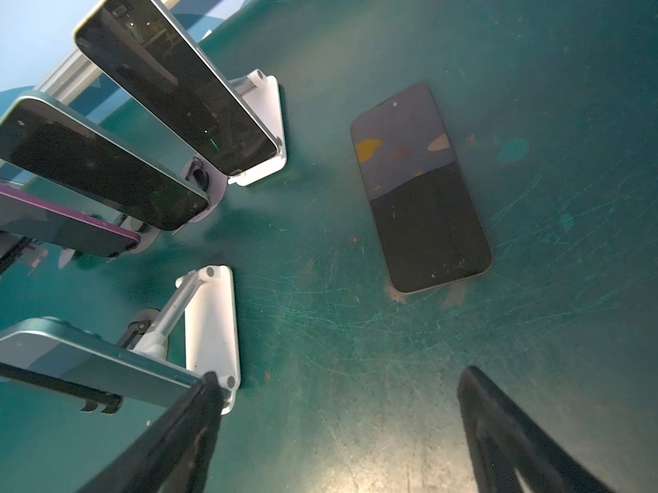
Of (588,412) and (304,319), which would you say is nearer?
(588,412)

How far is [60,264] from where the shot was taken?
47.3cm

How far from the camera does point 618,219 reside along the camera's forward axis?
0.155 metres

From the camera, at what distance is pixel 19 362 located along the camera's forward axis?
0.180m

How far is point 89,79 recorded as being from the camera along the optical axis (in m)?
0.383

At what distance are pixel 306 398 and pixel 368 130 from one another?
21.3cm

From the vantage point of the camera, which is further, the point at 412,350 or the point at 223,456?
the point at 223,456

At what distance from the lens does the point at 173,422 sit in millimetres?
76

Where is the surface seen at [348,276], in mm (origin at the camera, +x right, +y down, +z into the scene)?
(17, 22, 229)

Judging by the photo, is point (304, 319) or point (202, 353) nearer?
point (304, 319)

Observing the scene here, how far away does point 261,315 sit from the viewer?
26.5cm

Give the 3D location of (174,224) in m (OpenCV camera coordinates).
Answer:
(-0.166, -0.024, 0.303)

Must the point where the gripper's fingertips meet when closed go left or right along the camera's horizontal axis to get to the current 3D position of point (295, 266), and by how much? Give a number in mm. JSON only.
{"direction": "left", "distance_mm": 32}

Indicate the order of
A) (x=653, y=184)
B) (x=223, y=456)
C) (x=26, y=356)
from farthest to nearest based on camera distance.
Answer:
(x=223, y=456) → (x=26, y=356) → (x=653, y=184)

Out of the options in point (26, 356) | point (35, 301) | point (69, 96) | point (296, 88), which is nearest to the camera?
point (26, 356)

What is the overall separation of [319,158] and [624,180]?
214 millimetres

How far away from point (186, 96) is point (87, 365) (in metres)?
0.186

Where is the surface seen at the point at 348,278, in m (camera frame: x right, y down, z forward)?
(0.017, 0.024, 0.229)

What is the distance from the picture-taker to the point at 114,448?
1.090 ft

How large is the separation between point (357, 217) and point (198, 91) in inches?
6.15

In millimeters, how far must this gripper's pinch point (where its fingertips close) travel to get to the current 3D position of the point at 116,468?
58

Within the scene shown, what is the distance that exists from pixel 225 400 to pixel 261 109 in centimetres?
26.3

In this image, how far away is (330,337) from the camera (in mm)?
229

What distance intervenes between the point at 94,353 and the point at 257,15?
377mm

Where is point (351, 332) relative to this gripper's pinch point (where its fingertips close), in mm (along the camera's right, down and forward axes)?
(17, 19, 123)

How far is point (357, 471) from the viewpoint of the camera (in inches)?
8.08

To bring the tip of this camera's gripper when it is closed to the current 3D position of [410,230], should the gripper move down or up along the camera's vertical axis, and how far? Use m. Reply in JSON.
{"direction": "up", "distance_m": 0.055}
